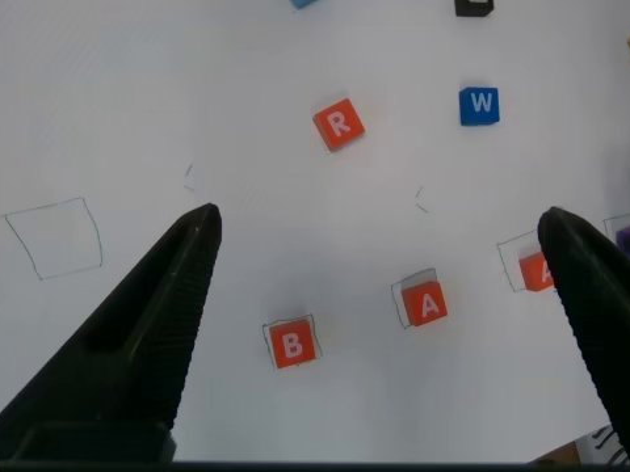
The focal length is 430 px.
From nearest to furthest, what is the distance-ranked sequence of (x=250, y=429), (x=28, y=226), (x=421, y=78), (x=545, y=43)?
(x=28, y=226) < (x=250, y=429) < (x=421, y=78) < (x=545, y=43)

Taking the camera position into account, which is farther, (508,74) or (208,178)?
(508,74)

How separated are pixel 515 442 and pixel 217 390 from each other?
10.73 inches

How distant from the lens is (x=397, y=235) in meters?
0.35

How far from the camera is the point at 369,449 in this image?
0.35 meters

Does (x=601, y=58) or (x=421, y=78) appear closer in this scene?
(x=421, y=78)

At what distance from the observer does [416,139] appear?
0.35m

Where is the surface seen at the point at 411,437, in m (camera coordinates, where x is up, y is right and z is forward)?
(-0.172, 0.083, 0.355)

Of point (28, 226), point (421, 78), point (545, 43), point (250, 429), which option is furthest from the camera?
point (545, 43)

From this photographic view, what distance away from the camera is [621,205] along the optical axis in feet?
1.31

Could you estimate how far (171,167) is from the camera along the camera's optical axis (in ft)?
1.04

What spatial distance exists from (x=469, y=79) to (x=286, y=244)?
0.22 metres

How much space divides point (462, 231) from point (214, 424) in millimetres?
255

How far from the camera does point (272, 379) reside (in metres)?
0.33

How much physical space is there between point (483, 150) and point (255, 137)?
199 mm

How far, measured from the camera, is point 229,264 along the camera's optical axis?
1.068 ft

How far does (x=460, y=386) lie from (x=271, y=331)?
0.581ft

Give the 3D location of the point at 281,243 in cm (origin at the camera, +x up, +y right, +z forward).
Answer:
(-0.6, -2.5, 33.3)

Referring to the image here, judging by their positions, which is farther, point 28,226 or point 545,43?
point 545,43

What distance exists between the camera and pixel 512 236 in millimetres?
373

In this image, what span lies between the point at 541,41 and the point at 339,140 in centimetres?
22.7

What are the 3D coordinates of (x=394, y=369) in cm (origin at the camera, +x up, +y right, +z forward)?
(-11.2, 6.7, 35.2)

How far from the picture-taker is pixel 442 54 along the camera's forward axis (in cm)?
35.8
